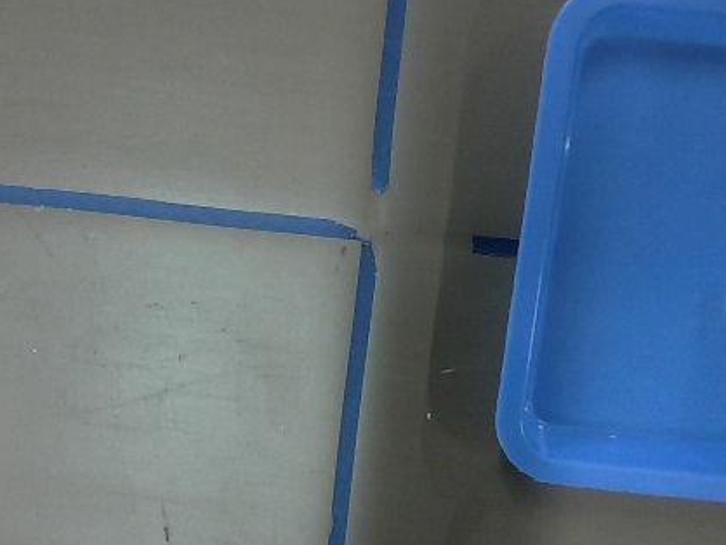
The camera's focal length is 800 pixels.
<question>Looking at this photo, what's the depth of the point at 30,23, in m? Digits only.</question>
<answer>0.435</answer>
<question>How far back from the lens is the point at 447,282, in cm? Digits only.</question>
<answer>45.4</answer>
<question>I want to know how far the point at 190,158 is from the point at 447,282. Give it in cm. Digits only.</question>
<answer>15.9</answer>
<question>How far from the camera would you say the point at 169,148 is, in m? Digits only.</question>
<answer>0.445</answer>
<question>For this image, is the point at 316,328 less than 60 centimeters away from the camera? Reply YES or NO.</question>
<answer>YES</answer>
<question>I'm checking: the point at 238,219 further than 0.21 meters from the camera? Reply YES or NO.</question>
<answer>YES</answer>
